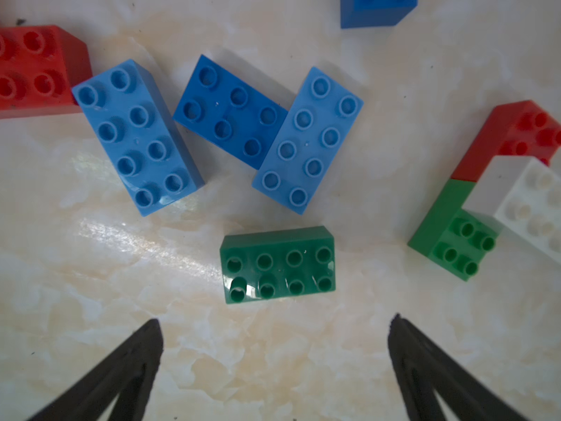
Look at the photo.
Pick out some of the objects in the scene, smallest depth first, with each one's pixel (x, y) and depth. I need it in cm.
1. blue toy brick: [124, 106]; 11.5 cm
2. blue toy brick: [215, 104]; 11.8 cm
3. blue toy brick: [323, 112]; 12.3 cm
4. green toy brick: [281, 264]; 13.1 cm
5. green toy brick: [449, 236]; 13.9 cm

